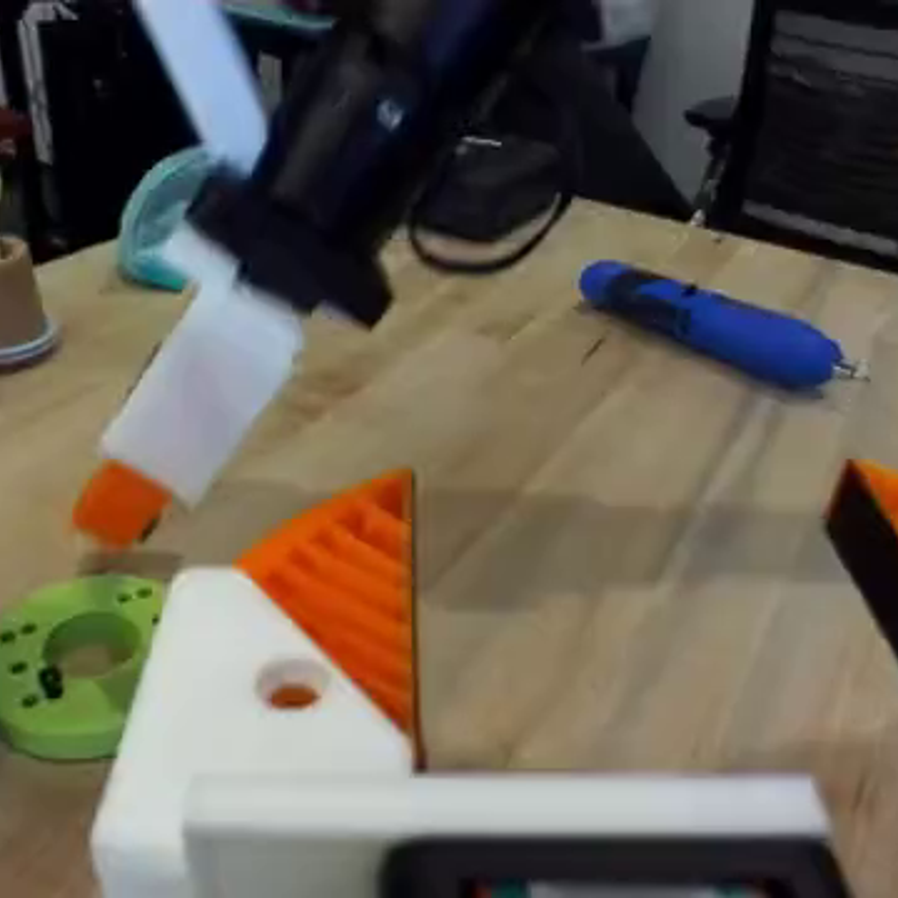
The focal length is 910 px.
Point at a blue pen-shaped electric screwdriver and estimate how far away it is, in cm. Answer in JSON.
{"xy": [752, 337], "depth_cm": 63.6}
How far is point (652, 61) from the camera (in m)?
2.505
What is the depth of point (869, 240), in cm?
169.0
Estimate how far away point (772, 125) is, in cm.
170.9
